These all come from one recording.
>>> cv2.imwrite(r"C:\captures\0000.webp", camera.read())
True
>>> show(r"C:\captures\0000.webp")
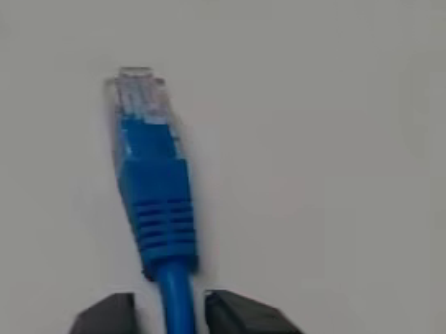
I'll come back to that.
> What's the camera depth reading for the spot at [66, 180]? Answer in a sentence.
The spot at [66, 180] lies at roughly 118 mm from the camera.
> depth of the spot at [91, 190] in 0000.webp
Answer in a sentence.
The spot at [91, 190] in 0000.webp is at a depth of 118 mm.
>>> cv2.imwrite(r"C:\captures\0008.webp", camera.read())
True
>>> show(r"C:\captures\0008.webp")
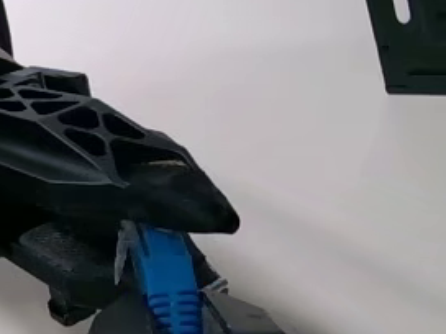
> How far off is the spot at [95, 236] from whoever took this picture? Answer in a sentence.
From the viewpoint of this photo, the spot at [95, 236] is 131 mm away.
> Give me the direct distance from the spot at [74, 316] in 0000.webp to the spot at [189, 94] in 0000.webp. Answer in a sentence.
The estimated distance from the spot at [189, 94] in 0000.webp to the spot at [74, 316] in 0000.webp is 57 mm.
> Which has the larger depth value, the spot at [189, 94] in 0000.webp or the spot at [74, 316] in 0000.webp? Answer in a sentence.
In terms of distance to the camera, between the spot at [189, 94] in 0000.webp and the spot at [74, 316] in 0000.webp the larger belongs to the spot at [189, 94] in 0000.webp.
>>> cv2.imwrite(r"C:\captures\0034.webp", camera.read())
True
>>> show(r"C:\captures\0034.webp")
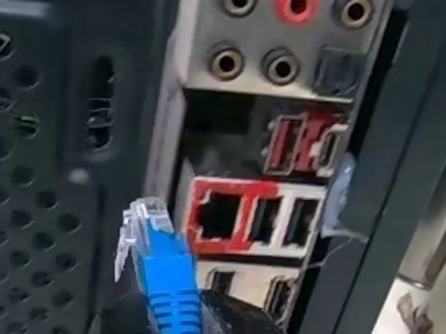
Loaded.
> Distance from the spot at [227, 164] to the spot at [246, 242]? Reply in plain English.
Straight-line distance, the spot at [246, 242] to the spot at [227, 164]: 20 mm.
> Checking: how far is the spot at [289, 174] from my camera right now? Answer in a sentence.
In camera coordinates, the spot at [289, 174] has a depth of 150 mm.
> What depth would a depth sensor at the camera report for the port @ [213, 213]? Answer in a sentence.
Looking through the camera, the port @ [213, 213] is about 149 mm away.
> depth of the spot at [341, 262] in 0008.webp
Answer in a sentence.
The spot at [341, 262] in 0008.webp is at a depth of 220 mm.
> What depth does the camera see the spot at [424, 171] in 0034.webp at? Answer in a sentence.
The distance from the camera to the spot at [424, 171] in 0034.webp is 155 mm.
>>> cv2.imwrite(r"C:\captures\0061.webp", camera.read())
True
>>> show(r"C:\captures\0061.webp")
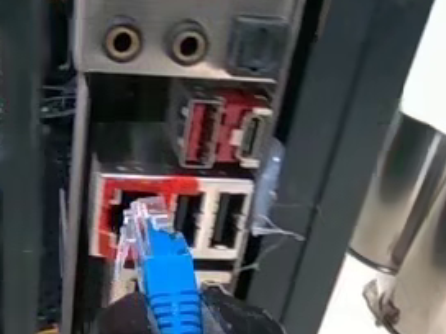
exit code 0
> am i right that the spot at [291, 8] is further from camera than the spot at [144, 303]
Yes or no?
yes
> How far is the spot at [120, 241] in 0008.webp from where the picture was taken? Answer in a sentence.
The distance between the camera and the spot at [120, 241] in 0008.webp comes out to 113 mm.
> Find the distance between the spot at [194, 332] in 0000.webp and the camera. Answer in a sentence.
The spot at [194, 332] in 0000.webp has a depth from the camera of 92 mm.
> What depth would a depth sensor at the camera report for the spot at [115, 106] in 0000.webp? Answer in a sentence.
As far as I can tell, the spot at [115, 106] in 0000.webp is 127 mm from the camera.
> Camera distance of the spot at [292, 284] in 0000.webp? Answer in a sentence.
Looking through the camera, the spot at [292, 284] in 0000.webp is about 112 mm away.
